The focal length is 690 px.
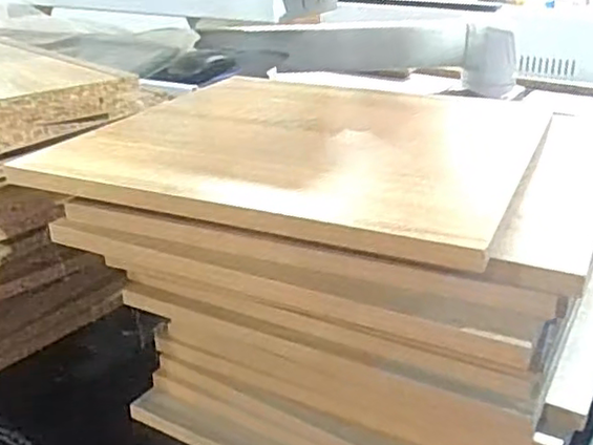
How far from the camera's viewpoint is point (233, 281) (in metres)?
0.52

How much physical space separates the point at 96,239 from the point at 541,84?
3.643ft

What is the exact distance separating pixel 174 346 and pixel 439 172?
1.075 feet

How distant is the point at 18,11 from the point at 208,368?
897 mm

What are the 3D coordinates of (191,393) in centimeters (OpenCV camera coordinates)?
(-10.2, 16.5, 66.3)

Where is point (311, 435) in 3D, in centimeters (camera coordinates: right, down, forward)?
(1.3, 18.8, 60.5)

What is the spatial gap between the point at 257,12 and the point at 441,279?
75.1 cm

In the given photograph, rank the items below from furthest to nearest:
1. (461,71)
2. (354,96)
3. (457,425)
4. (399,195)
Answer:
(461,71)
(354,96)
(457,425)
(399,195)

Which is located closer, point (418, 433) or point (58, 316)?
point (418, 433)

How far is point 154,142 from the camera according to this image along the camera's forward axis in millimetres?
591

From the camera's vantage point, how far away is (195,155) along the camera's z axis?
0.55 metres

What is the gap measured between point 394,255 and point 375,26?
0.99 m

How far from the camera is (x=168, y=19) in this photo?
3.722 feet

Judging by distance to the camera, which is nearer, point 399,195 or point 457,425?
point 399,195

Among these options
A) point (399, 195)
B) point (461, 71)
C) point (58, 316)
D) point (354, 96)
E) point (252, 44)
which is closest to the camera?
point (399, 195)

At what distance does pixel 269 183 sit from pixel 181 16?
703 mm

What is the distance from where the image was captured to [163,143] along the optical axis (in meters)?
0.59

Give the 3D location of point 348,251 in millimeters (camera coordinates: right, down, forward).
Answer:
(34, 19, 446)

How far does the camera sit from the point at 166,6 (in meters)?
1.15

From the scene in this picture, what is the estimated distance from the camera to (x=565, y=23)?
261.4cm

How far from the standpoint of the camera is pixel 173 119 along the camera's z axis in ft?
2.19

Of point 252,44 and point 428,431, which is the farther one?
point 252,44

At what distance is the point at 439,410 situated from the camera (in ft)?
1.86
